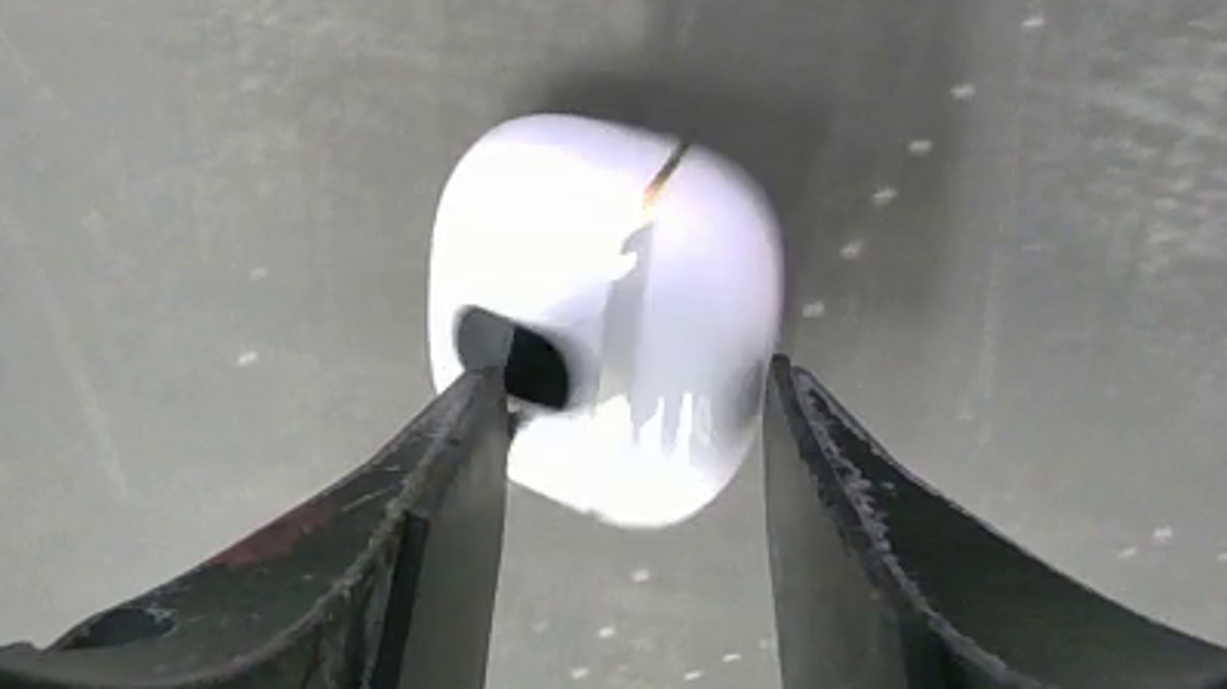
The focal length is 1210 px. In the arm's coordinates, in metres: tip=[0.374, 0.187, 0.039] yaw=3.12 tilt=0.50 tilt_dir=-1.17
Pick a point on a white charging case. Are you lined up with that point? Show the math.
White charging case: pixel (610, 256)
Where the gripper would land: (637, 391)
Error right in the image ≈ -0.003 m
Error up in the image ≈ 0.018 m
Image right, in the arm's axes = (cos(yaw), sin(yaw)) = (cos(3.12), sin(3.12)) = (-1.000, 0.022)
Image up, in the arm's axes = (-sin(yaw), cos(yaw)) = (-0.022, -1.000)
Move = error right · image right + error up · image up = -0.003 · (-1.000, 0.022) + 0.018 · (-0.022, -1.000) = (0.003, -0.018) m
New position = tip + move = (0.374, 0.187) + (0.003, -0.018) = (0.377, 0.169) m
Length of the move = √(0.003² + (-0.018)²) = 0.018 m
Lined up (within 0.02 m)? 0.018 < 0.02, so yes
